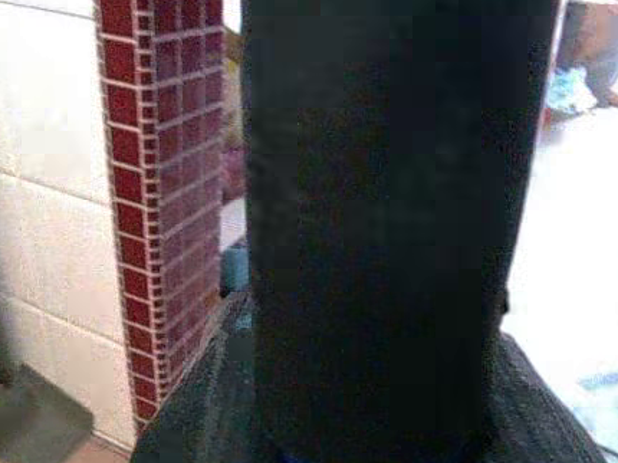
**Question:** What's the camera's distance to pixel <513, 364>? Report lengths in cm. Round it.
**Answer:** about 7cm

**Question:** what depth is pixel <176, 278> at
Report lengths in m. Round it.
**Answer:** about 0.80m

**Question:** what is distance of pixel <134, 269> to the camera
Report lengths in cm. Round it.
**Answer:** about 76cm

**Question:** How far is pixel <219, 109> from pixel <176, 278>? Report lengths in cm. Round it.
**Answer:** about 23cm

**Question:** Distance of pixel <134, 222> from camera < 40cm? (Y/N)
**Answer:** N

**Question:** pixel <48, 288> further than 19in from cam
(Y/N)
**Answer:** Y

